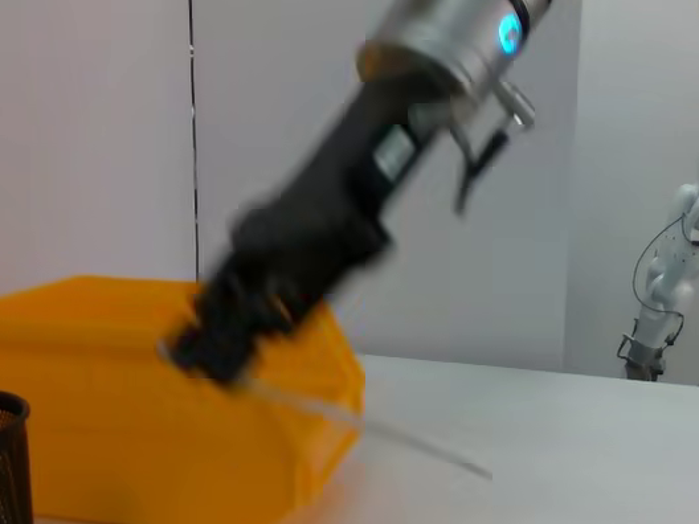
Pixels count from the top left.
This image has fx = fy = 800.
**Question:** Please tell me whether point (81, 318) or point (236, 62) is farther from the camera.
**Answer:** Point (236, 62)

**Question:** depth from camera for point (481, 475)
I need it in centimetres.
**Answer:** 53.1 cm

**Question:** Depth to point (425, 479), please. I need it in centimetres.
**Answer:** 52.4 cm

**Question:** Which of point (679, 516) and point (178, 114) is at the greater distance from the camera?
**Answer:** Point (178, 114)

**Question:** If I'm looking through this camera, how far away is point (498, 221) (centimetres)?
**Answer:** 81.0 cm

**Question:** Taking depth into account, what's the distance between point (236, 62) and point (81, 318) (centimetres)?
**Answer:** 38.8 cm

